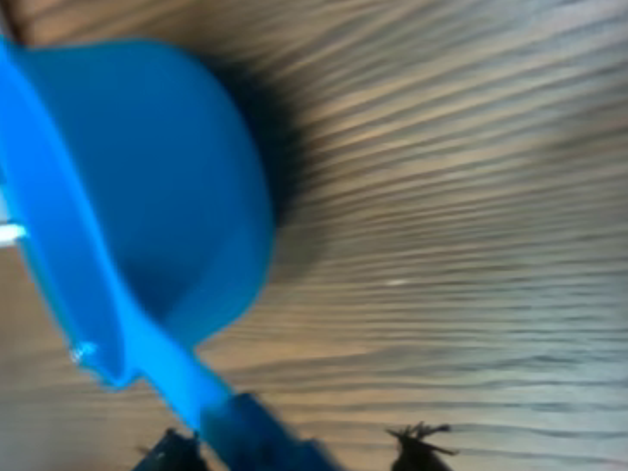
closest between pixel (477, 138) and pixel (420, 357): pixel (477, 138)
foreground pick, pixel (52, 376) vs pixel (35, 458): pixel (52, 376)
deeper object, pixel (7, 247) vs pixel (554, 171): pixel (7, 247)
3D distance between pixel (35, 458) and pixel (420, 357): 12 inches
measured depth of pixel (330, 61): 6 inches
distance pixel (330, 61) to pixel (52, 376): 10 inches
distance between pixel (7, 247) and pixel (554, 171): 10 inches
